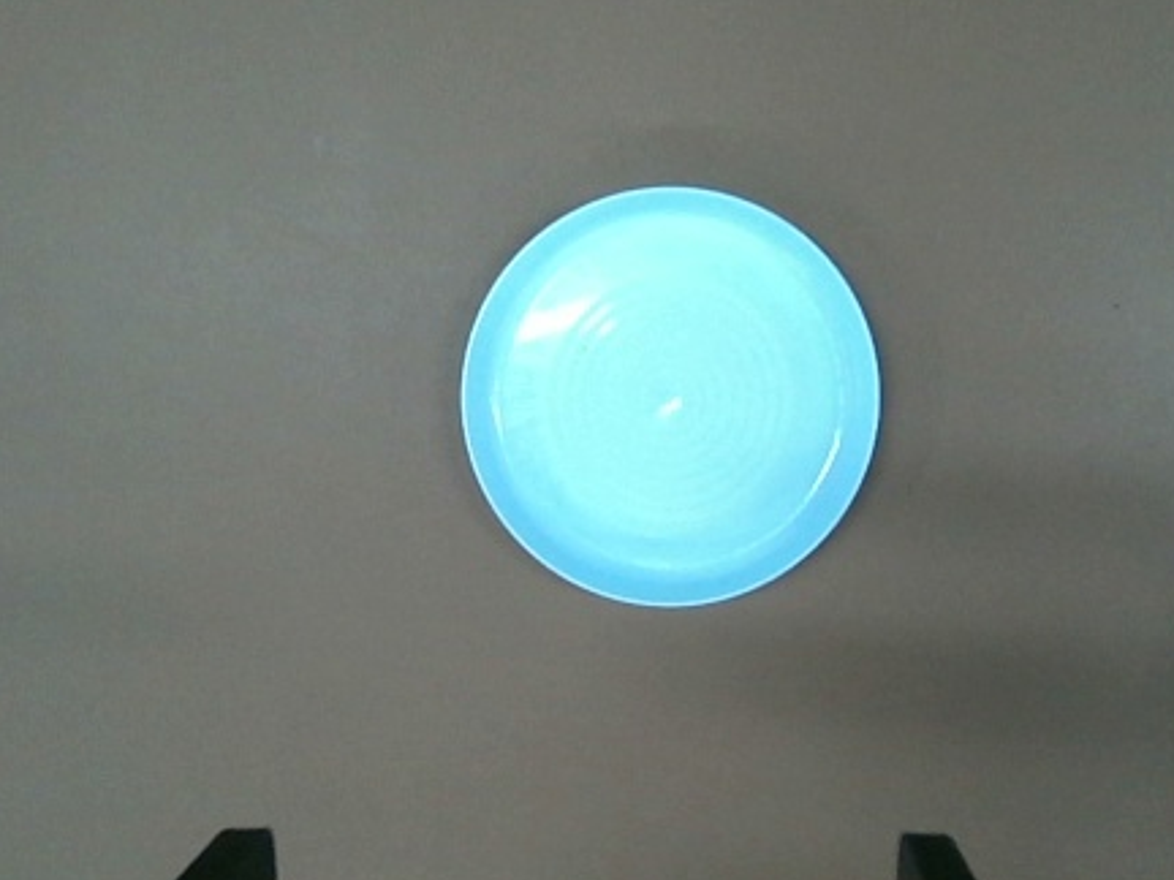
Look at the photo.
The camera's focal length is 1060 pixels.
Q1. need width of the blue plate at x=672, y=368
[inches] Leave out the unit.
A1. 7.3

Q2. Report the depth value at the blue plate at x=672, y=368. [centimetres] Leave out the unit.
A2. 47.8

